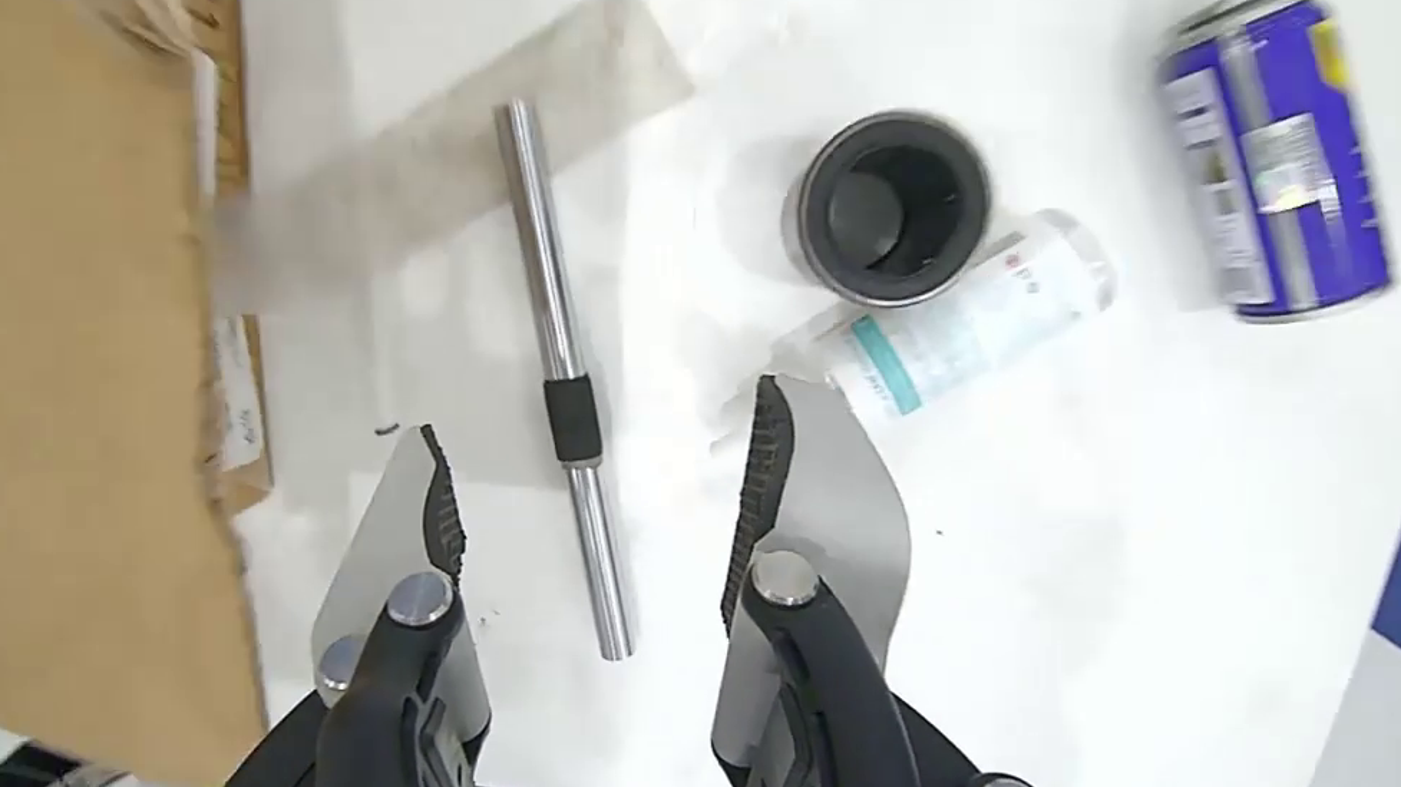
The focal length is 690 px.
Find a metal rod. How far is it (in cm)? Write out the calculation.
Pixel: (558, 341)
Endpoints: (518, 102), (616, 660)
Span in pixels = √((616 − 518)² + (660 − 102)²) = 567 px
Real span ≈ 23.5 cm
Distance = focal length × real span / span in pixels = 690 × 23.5 / 567 = 28.6 cm
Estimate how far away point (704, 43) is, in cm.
25.2
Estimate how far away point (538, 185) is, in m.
0.267
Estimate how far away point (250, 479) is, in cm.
30.6
